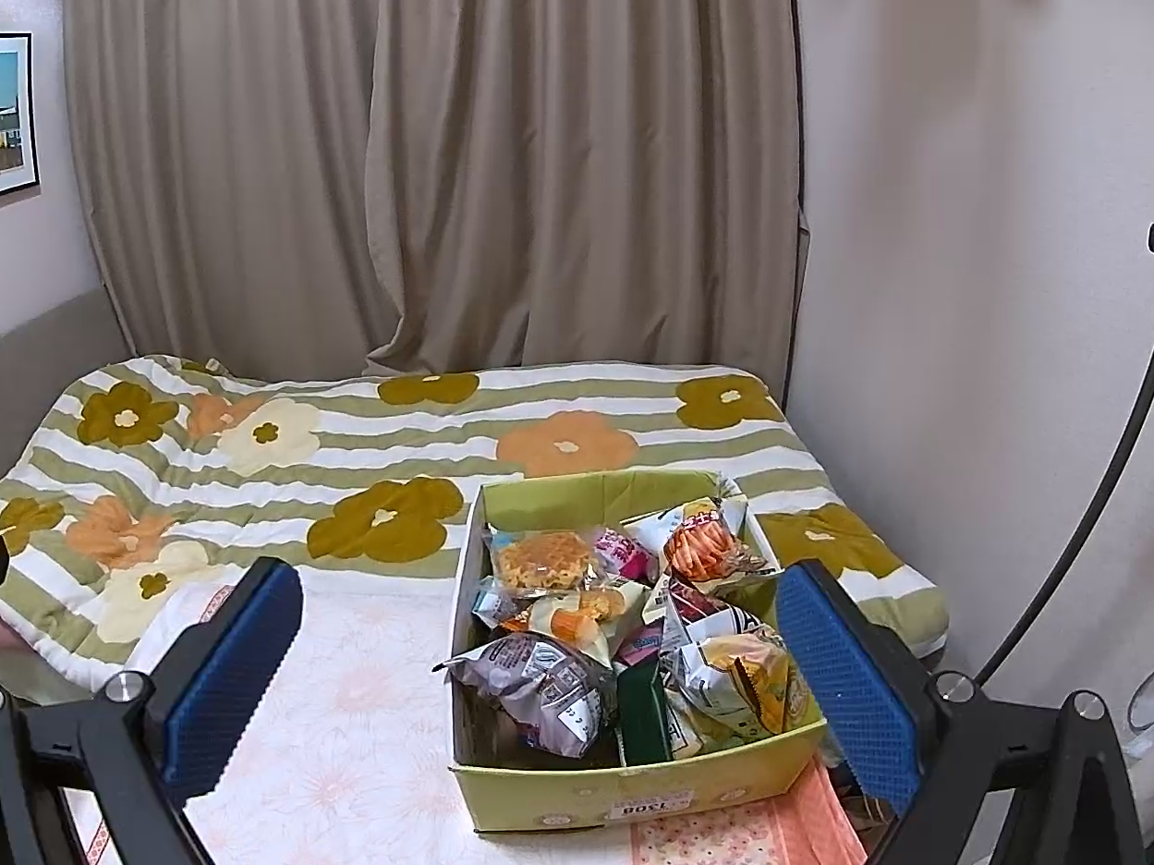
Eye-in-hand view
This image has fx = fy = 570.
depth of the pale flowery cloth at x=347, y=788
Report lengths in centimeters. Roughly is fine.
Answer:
About 36 centimeters from the camera.
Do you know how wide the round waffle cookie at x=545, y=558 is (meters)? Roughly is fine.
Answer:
Roughly 0.08 meters.
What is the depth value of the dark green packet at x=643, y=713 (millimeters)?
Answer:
It's 327 millimeters away.
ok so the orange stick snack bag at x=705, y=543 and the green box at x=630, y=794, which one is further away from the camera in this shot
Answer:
The orange stick snack bag lies farther out.
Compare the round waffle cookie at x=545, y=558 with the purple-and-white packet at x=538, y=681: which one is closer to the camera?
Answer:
the purple-and-white packet
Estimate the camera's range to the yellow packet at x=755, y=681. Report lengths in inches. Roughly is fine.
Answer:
Roughly 11 inches from the viewpoint.
